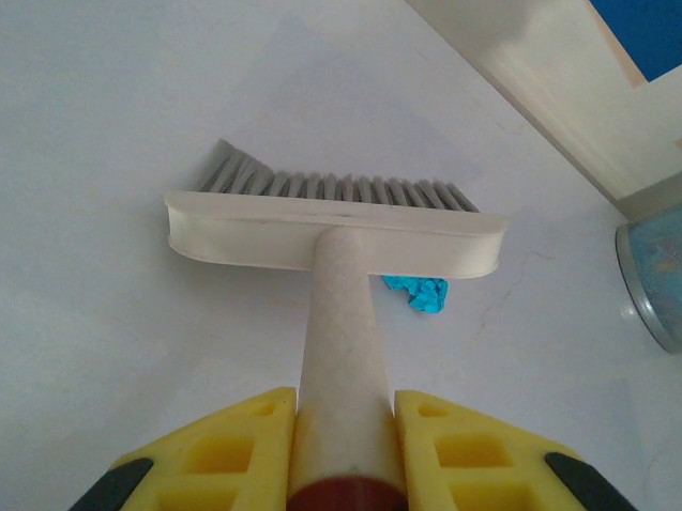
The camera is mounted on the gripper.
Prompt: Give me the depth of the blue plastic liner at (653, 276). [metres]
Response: 0.573 m

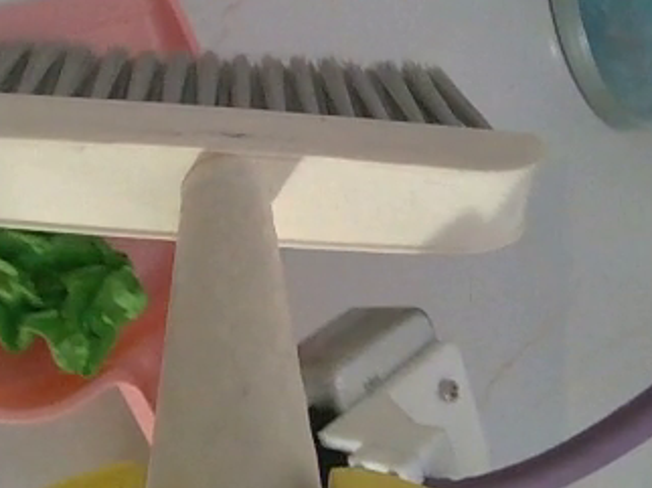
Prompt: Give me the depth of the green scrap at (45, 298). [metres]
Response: 0.236 m

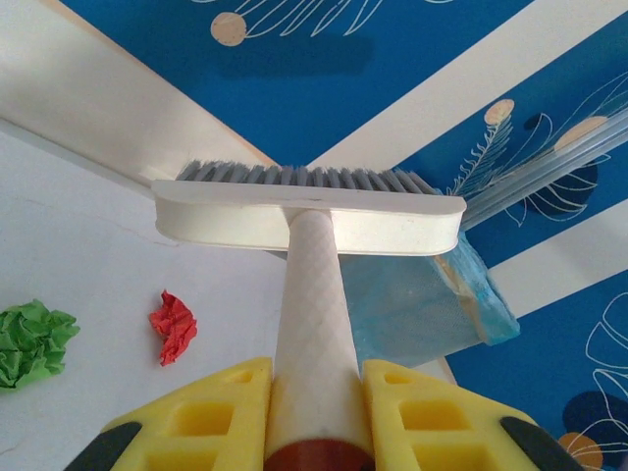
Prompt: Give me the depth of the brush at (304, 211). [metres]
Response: 0.173 m

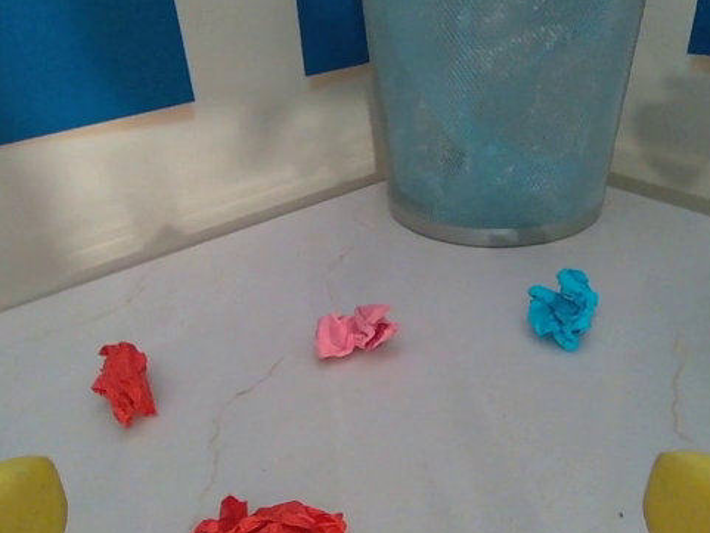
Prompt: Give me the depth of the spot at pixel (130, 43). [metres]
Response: 0.507 m

